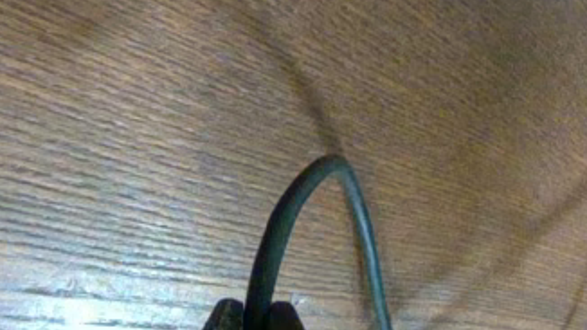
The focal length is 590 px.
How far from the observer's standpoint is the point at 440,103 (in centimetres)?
16.8

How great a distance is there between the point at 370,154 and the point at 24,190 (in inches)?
3.46

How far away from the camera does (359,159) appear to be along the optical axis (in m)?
0.160

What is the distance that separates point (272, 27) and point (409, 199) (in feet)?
0.243

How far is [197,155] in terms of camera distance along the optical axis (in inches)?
5.21

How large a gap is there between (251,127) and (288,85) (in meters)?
0.013

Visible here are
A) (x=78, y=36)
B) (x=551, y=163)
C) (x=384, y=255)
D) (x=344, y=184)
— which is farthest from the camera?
(x=551, y=163)

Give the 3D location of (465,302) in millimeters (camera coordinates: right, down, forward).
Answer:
(61, 49, 216)

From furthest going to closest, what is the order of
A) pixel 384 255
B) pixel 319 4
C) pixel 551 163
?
pixel 551 163 > pixel 384 255 > pixel 319 4

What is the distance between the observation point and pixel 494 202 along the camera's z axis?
0.659 ft

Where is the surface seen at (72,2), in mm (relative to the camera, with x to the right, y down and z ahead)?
(-41, -30, 105)

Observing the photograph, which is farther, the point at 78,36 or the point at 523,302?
the point at 523,302

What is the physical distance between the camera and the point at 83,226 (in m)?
0.124

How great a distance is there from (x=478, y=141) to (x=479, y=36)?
0.034 metres

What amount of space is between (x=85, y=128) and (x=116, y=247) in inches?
1.18

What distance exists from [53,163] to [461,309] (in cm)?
15.7

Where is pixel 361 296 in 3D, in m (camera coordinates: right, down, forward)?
(0.020, 0.040, 0.183)

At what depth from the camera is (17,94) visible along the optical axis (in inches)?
4.18

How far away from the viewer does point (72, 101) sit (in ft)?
0.368

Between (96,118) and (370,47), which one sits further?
(370,47)

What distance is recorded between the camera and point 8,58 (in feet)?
0.337

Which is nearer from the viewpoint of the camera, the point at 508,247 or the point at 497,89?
the point at 497,89

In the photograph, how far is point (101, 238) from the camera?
0.420ft
